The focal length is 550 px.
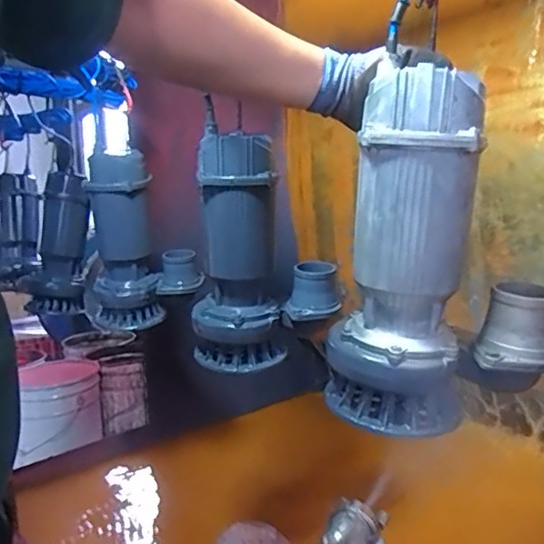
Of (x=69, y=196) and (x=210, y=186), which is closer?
(x=210, y=186)

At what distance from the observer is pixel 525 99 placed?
126.6 centimetres

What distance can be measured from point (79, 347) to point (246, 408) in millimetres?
748

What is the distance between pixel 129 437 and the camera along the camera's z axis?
1.73m

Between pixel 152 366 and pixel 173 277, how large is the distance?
695mm

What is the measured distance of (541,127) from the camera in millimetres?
1247

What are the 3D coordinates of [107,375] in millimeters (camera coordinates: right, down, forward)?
(-562, 354, 1870)

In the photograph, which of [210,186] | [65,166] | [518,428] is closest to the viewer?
[210,186]

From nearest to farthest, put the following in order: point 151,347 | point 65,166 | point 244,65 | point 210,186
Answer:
point 244,65, point 210,186, point 65,166, point 151,347

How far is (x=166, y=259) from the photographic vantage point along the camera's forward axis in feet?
3.90

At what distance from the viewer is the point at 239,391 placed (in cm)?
186.5

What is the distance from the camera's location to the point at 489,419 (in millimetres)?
1638

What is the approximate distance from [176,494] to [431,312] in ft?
4.28

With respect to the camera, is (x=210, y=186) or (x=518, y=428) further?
(x=518, y=428)

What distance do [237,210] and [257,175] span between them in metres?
0.07

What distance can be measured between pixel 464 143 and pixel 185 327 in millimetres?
1434

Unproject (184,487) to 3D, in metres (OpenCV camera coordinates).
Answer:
(-0.267, 0.655, 1.664)

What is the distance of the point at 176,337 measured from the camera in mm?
1838

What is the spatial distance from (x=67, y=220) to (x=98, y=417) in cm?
71.4

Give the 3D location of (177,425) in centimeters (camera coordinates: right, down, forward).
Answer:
(-30.4, 49.5, 176.5)

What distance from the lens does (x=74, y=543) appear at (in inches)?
52.94

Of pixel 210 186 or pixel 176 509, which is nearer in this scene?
pixel 210 186

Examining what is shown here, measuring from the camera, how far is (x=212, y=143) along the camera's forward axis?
832 millimetres
